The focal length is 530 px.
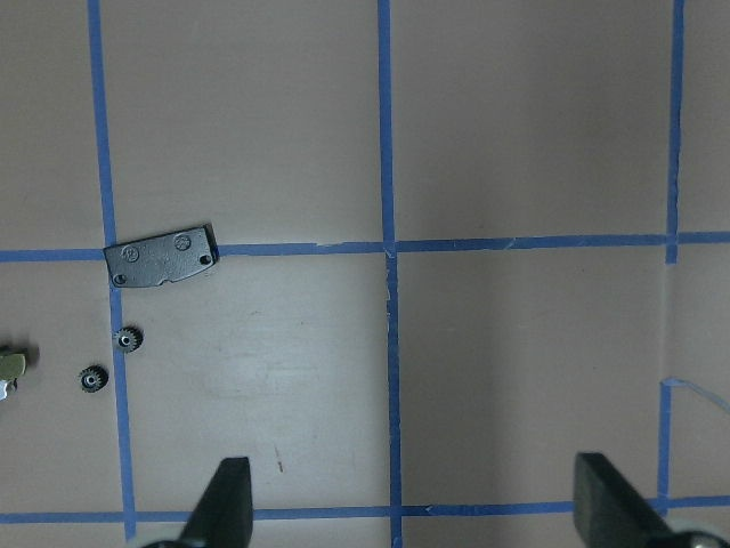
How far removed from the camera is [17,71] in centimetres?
44.1

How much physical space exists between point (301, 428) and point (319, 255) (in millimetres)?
156

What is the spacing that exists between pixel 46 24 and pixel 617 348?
55.9cm

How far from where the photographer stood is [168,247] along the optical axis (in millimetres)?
447

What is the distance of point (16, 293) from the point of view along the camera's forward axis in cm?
46.0

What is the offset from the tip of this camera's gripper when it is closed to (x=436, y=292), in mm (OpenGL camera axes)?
(47, 43, -300)

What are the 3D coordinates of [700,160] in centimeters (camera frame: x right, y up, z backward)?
(28.4, 9.9, -44.9)

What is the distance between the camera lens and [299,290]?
46.0cm

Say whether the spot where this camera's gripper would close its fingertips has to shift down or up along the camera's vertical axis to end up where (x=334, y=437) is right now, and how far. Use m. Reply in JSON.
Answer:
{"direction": "down", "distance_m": 0.087}

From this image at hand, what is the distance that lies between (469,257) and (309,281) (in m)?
0.140

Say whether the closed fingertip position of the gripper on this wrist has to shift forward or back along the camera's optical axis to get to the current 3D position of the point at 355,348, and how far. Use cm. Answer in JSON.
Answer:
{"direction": "forward", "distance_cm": 30.5}

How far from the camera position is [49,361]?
18.36 inches

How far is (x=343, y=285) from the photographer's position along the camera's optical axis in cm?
46.0

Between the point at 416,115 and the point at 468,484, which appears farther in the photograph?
the point at 468,484

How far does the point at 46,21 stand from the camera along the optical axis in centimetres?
43.7

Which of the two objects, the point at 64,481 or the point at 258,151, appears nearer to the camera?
the point at 258,151

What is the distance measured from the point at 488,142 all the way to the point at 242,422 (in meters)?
0.326

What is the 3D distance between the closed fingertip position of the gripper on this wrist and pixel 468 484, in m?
0.352

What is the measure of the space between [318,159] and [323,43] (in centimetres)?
9.4

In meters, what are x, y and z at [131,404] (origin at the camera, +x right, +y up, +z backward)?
(-0.210, -0.114, -0.470)

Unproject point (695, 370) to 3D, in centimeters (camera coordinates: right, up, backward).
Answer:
(29.0, -8.4, -46.7)

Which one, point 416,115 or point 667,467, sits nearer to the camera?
point 416,115

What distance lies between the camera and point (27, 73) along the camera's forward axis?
17.38 inches

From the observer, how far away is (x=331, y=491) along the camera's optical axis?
478 mm

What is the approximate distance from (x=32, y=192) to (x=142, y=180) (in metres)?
0.095
